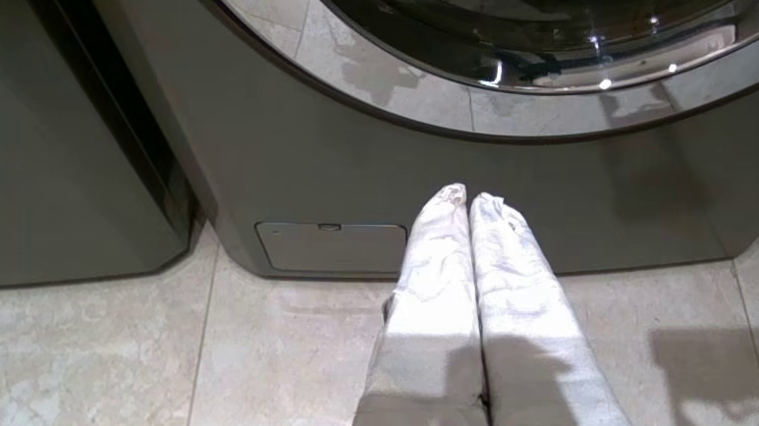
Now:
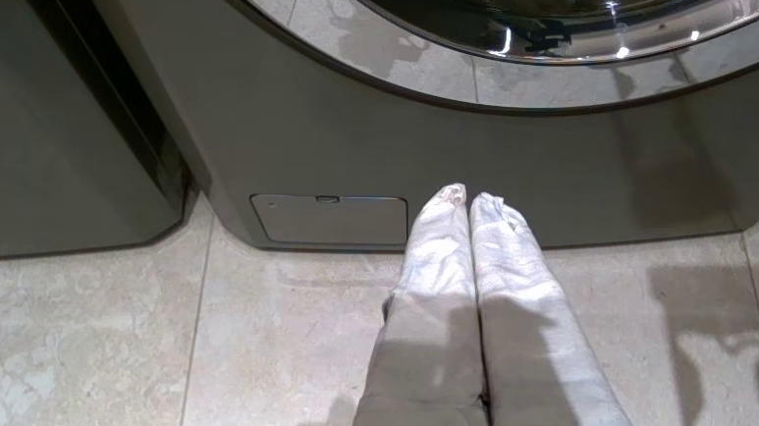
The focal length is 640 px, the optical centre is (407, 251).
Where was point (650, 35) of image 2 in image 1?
[632, 70]
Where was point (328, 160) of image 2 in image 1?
[331, 188]
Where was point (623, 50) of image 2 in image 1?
[605, 82]
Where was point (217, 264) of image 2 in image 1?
[221, 292]
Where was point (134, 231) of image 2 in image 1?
[140, 259]
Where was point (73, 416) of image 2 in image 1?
out of view
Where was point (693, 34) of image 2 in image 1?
[671, 67]
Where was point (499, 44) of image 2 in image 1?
[491, 75]
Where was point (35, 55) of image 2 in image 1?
[55, 88]
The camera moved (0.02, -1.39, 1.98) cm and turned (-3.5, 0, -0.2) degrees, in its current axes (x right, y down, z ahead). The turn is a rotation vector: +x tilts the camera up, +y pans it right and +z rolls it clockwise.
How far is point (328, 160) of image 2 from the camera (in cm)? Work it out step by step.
In image 1: (331, 188)
Lens distortion: small
With the camera's turn undone = (331, 188) rotated by (3.5, 0, 0.2) degrees = (331, 148)
Parallax in y = 148 - 160 = -12 px
Pixels from centre = 148 - 251 = -103 px
Depth = (focal length · move down - pixels from centre · move ahead) / parallax = (640 · (-1.39) - (-103) · 1.98) / (-12) = (-889.6 - (-203.94)) / (-12) = -685.66 / (-12) = 57.1 cm
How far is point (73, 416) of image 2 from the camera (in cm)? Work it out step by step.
In image 1: out of view, so can't triangulate
Depth ≈ 69.2 cm
